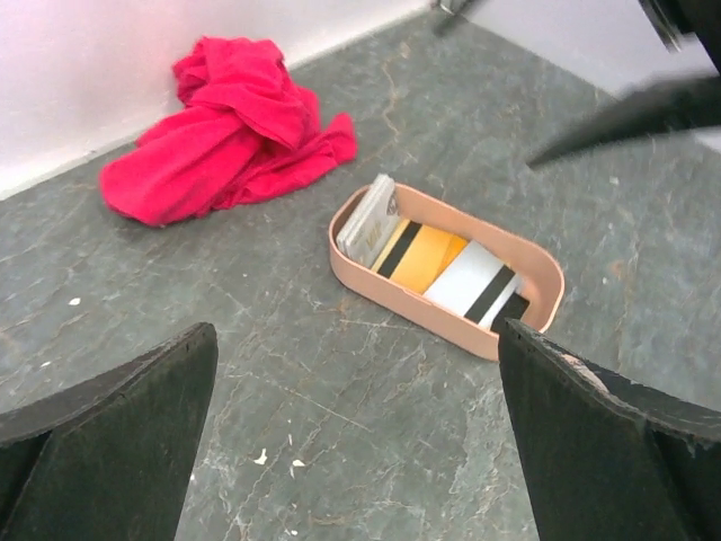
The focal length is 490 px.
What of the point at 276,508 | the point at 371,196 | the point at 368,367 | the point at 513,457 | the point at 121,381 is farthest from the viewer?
the point at 371,196

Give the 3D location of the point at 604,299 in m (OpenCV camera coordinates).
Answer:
(0.216, 0.025, 0.428)

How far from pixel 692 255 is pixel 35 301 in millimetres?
590

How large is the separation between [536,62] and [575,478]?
0.68 m

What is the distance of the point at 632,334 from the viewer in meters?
0.41

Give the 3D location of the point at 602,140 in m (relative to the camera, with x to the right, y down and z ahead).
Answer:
(0.117, -0.063, 0.235)

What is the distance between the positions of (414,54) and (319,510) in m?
0.56

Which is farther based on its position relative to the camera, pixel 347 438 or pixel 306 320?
pixel 306 320

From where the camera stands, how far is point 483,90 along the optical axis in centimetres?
60.9

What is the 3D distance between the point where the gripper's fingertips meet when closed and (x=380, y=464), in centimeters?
21.7

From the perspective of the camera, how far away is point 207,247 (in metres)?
0.43

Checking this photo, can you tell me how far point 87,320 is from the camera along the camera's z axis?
385 mm

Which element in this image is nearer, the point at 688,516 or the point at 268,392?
the point at 688,516

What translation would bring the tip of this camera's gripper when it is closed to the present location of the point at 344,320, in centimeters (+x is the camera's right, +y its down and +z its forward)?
(-1.2, 2.2, 25.0)

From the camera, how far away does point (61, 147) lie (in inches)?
19.43

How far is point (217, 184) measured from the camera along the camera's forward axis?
43.4cm

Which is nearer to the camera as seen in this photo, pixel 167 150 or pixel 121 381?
pixel 121 381

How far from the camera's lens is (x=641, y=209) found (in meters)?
0.50

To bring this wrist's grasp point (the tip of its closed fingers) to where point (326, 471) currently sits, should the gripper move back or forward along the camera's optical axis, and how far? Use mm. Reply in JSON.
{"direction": "forward", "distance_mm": 179}

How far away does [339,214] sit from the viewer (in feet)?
1.33

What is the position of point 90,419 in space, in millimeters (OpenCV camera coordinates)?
(-44, 24, 79)

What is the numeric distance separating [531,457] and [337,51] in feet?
2.04

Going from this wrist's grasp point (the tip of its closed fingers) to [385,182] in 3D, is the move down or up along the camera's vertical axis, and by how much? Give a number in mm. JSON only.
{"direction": "up", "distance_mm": 95}

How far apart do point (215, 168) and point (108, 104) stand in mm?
171

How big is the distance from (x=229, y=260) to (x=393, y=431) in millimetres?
202

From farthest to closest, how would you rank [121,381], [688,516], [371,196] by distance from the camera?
1. [371,196]
2. [121,381]
3. [688,516]

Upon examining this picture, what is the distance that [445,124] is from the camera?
0.56 meters
